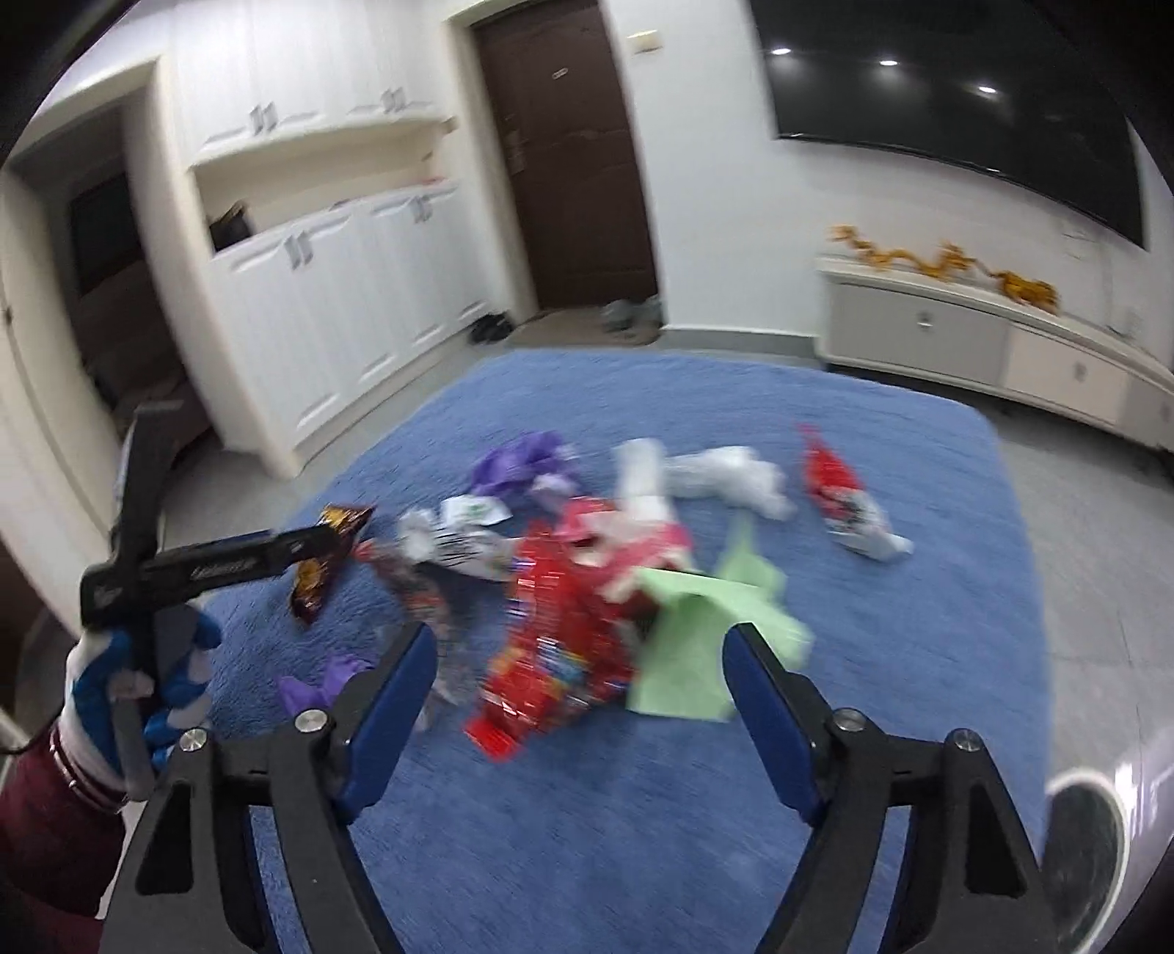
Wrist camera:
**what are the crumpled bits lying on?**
a soft blue cloth surface

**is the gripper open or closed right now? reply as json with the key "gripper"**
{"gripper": "open"}

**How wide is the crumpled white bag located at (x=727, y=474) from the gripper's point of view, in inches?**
1.4 in

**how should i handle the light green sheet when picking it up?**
pinch it gently by an edge

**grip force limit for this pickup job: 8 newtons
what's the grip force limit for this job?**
the grip force limit is 8 newtons.

